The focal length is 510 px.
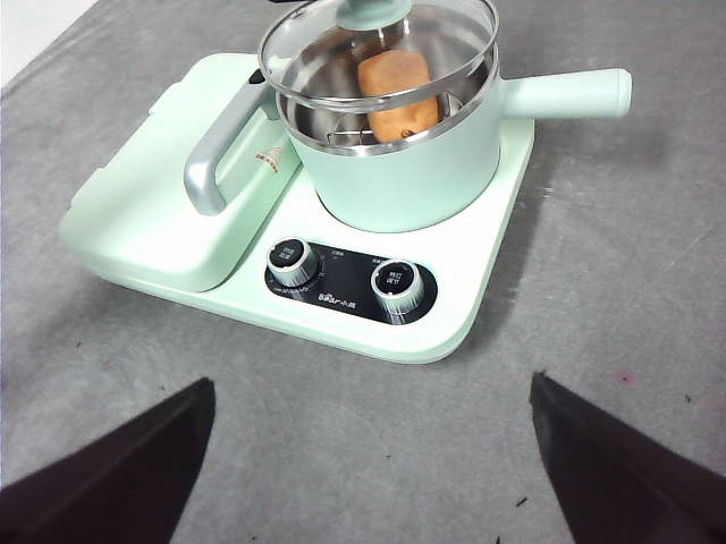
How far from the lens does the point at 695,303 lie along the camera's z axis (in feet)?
1.16

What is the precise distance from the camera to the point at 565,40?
21.64 inches

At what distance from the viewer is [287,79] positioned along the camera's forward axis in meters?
0.35

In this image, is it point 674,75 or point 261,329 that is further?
point 674,75

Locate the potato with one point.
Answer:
(406, 120)

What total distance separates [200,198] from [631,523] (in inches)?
13.90

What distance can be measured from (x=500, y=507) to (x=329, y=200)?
23.7cm

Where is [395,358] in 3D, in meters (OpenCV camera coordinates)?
(0.015, 0.059, 0.337)

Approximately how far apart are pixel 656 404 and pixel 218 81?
45.6 cm

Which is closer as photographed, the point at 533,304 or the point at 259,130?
the point at 533,304

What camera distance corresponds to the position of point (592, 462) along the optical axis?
0.09m

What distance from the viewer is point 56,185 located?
0.62 metres

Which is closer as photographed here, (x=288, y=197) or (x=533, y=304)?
(x=533, y=304)

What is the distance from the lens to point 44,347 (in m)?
0.47

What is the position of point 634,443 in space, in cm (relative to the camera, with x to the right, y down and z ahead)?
(4.5, 3.0, 8.8)

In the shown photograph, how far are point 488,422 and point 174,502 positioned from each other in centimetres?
27.1

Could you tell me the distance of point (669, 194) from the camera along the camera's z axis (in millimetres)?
410

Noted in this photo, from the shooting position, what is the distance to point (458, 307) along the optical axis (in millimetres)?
334
